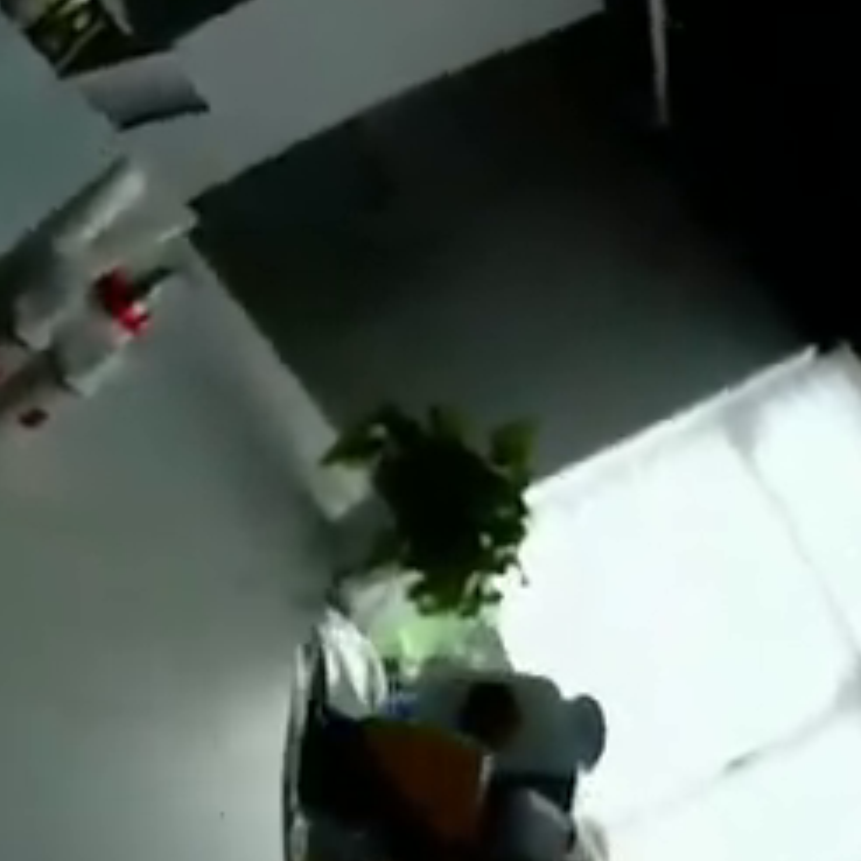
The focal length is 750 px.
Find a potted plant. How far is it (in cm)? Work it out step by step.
Location: (449, 523)
Edge pixels: (418, 608), (433, 412)
Apparent span = √((433 − 418)² + (608 − 412)²) = 197 px
Actual span ≈ 32.5 cm
Depth = focal length × actual span / apparent span = 750 × 32.5 / 197 = 123.7 cm
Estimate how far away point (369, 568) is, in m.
1.148
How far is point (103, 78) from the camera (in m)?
1.438
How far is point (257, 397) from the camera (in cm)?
121.2
